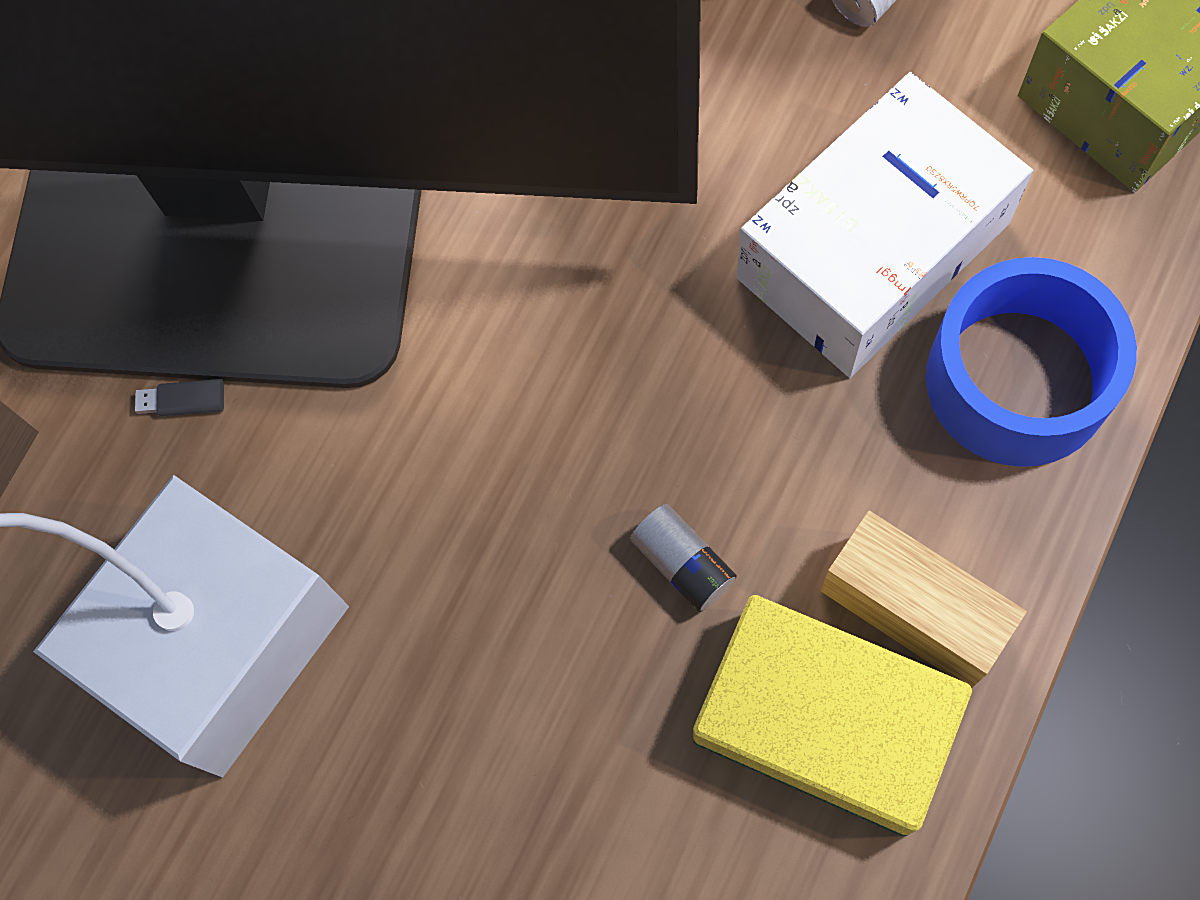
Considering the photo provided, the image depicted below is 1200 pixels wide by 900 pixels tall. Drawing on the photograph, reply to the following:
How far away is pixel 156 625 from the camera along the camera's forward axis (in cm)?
68.4

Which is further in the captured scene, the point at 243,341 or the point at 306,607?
the point at 243,341

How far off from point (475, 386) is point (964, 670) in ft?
0.939

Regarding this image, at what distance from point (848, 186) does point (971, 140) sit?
6.7 cm

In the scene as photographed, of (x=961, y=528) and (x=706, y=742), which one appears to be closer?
(x=706, y=742)

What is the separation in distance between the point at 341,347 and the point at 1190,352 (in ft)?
4.098

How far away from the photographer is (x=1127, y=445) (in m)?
0.759

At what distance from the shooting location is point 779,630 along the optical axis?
0.700 m

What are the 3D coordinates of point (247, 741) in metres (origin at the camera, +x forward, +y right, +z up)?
(0.730, -0.172, -0.142)

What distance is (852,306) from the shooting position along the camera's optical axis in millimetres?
727

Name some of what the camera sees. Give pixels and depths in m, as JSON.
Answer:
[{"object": "plug", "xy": [181, 398], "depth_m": 0.786}, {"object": "block", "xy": [922, 600], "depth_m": 0.696}]

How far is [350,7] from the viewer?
60.0cm

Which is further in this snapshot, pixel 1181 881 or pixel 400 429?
pixel 1181 881

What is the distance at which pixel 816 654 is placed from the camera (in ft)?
2.283

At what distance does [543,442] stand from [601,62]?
0.728 feet

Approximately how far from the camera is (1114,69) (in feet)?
2.486

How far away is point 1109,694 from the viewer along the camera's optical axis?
1.612 m

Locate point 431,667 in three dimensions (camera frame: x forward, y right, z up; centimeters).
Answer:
(74.2, -8.3, -10.8)
